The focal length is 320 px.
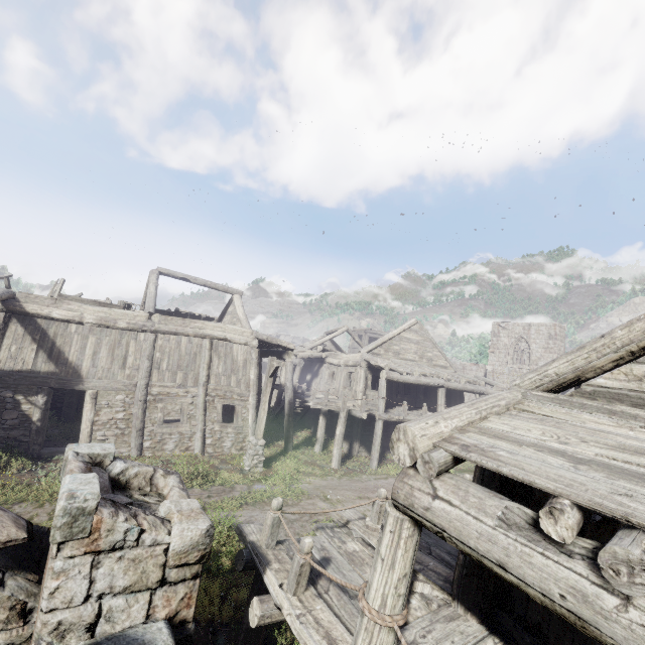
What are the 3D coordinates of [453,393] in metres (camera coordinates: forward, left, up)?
(23.44, -9.48, -5.16)

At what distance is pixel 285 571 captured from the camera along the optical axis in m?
4.79

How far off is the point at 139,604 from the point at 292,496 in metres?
8.84

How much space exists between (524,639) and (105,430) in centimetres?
1405

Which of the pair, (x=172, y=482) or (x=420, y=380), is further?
(x=420, y=380)

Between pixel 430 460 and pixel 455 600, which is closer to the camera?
pixel 430 460

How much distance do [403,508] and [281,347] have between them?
14.0m

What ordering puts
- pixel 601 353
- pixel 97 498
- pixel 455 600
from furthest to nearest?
1. pixel 455 600
2. pixel 601 353
3. pixel 97 498

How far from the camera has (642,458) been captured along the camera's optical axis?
2.83 m

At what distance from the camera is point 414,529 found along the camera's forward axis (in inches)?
134

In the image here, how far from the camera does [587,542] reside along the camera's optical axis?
7.98 ft

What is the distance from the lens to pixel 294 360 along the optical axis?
23.5 metres

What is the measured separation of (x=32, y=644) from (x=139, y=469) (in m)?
1.62

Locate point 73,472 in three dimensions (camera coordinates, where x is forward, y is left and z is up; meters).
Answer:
(3.29, 2.54, -1.53)

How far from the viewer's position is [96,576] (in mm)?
2918

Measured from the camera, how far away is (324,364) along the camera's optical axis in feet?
78.7

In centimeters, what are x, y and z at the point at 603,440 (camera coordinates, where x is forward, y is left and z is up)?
(321, -279, -118)

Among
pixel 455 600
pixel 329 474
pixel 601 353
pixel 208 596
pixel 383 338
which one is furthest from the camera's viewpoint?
pixel 383 338

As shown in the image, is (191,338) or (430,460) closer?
(430,460)

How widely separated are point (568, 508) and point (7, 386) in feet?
51.6

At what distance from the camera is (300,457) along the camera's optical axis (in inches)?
642

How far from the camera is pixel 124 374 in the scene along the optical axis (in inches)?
521

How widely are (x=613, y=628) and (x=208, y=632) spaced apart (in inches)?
256
